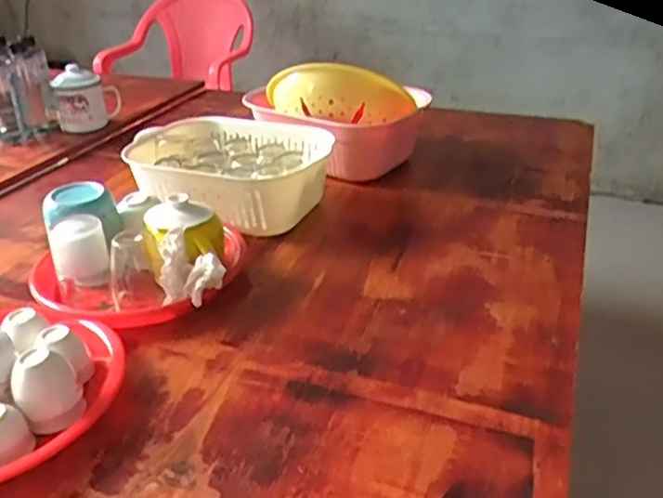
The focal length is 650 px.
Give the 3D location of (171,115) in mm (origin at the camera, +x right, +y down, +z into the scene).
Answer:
(-346, -288, 1403)

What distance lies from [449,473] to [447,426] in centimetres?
5.0

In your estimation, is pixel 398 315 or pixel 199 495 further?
pixel 398 315

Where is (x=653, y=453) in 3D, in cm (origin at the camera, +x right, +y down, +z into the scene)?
(75.4, 48.0, 152.2)

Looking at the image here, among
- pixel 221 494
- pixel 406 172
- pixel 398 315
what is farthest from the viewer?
pixel 406 172

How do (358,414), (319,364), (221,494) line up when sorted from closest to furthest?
(221,494)
(358,414)
(319,364)

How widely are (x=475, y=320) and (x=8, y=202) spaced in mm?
788

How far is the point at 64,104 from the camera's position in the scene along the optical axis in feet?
4.060

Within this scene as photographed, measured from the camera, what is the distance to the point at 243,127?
104.1cm

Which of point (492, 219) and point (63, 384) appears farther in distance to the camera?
point (492, 219)

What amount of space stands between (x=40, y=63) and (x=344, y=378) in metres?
0.962

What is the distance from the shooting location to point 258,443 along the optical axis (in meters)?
0.572

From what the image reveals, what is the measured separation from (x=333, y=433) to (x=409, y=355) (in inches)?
5.53

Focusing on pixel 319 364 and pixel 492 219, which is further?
pixel 492 219

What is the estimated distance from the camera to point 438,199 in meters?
0.925

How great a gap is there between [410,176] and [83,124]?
2.110ft

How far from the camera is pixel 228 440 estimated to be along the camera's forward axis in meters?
0.576

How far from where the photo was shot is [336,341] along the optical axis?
0.710 meters

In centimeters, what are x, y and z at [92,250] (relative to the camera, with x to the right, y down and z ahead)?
(-26.8, 0.2, 72.8)

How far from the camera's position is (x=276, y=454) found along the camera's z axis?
0.563 meters

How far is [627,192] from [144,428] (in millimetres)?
1867

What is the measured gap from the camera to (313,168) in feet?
3.034

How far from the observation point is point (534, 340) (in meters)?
0.694
